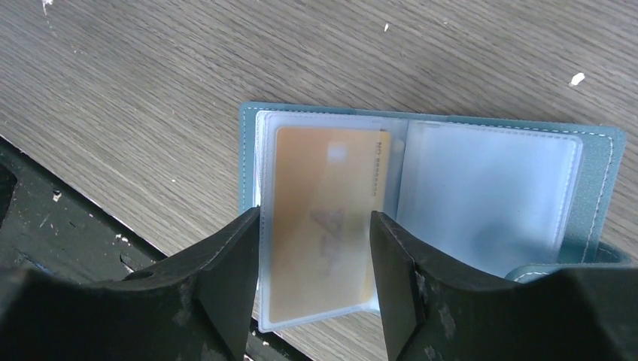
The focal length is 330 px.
farther one between point [135, 142] and point [454, 28] ... point [135, 142]
point [256, 271] depth estimate (centimeters) ... 13
proximity winner point [161, 119] vs point [567, 144] ... point [567, 144]
point [154, 207] z-depth (centimeters) ... 20
point [601, 150] distance from lens (centimeters) ... 13
estimated 3D distance, point [454, 28] to point [154, 207] (centimeters) ... 19
d(point [601, 150], point [161, 119]) (centimeters) ... 21
